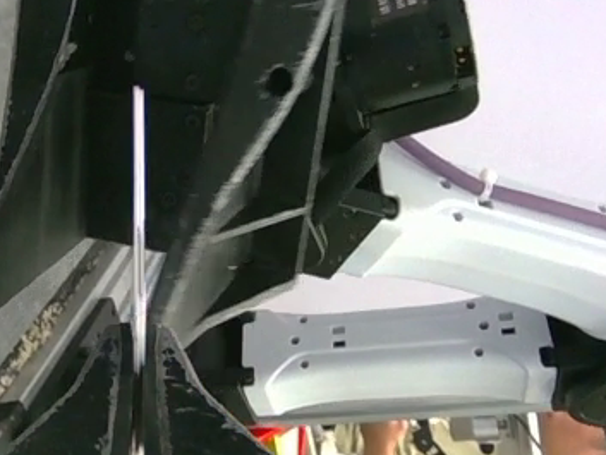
The extra depth of the surface at 534,72 over the surface at 351,366 is 23.7 cm.
Ranking the surface at 375,23 and the surface at 275,97 by depth, the farther comes out as the surface at 375,23.
The distance from the camera to the surface at 23,399 is 49.3 cm.
In the real scene, the surface at 193,285 and the surface at 23,399 are separated by 36.8 cm, point to point.
The camera sees the surface at 579,342 at a depth of 48.0 cm.
